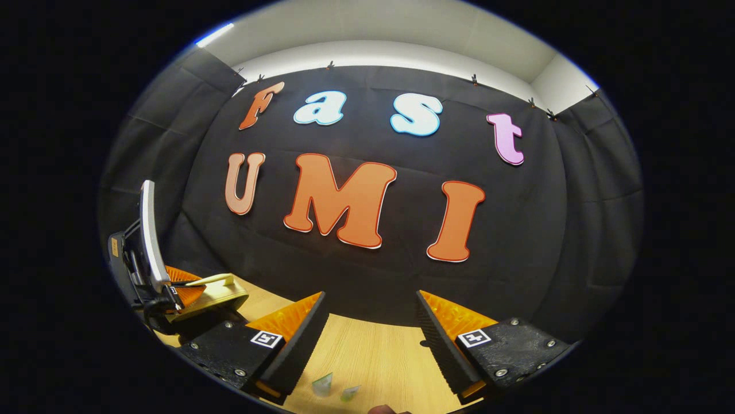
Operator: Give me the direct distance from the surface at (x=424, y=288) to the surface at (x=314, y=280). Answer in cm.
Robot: about 39.1cm
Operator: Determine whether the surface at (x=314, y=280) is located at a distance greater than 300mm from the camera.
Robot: yes
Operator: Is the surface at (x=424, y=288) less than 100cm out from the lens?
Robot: yes
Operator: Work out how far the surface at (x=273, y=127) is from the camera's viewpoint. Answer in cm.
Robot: about 60.8cm
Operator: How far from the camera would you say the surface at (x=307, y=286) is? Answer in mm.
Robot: about 616mm
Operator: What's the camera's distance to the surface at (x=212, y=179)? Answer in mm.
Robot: about 593mm
